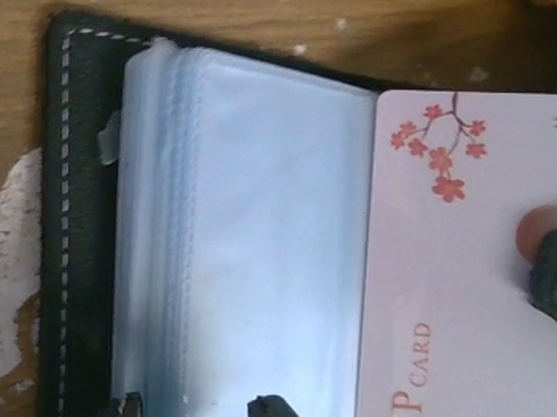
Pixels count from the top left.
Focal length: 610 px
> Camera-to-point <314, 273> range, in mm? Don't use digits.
One hundred twenty-three millimetres
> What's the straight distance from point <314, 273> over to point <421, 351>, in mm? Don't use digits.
Thirty-one millimetres
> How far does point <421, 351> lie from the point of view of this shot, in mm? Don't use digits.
One hundred thirty-four millimetres
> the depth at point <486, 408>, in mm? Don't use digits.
One hundred thirty-four millimetres
